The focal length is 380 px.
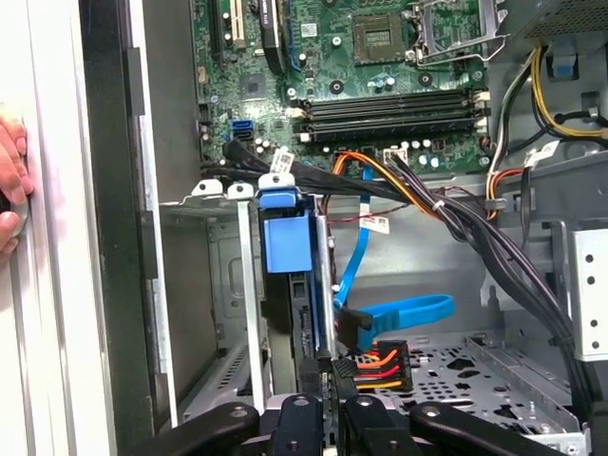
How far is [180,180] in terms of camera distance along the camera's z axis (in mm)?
257

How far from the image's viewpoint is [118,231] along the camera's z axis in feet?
0.56

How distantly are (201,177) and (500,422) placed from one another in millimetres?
263

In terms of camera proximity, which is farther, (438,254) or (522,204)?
(438,254)

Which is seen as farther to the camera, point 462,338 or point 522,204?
point 462,338

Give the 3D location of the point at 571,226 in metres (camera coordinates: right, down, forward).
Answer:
(0.161, -0.003, 0.223)

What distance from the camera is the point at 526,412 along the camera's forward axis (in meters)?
0.21

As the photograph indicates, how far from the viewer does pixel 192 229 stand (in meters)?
0.29

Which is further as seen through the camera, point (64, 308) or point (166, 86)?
point (64, 308)

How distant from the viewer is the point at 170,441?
0.308 ft

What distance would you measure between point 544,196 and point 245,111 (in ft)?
0.78

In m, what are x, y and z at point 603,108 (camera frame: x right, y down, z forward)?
(0.258, -0.106, 0.319)

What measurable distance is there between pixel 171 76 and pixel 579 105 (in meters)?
0.34

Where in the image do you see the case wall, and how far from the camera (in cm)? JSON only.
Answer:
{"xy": [109, 238], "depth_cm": 16.9}

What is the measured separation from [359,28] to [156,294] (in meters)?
0.27

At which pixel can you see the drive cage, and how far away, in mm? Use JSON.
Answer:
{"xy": [214, 271], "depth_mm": 340}

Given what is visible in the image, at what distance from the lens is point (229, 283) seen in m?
0.34

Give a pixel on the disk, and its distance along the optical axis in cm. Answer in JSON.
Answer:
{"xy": [286, 249], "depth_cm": 18.2}

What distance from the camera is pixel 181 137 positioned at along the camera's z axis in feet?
0.89

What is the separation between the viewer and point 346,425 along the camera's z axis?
0.11 m
